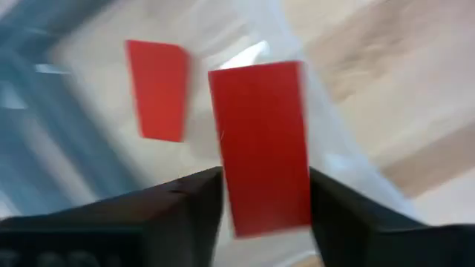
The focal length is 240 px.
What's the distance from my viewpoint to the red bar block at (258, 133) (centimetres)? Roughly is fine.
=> It's roughly 8 cm from the lens.
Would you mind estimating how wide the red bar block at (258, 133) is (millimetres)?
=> I'd say 30 mm.
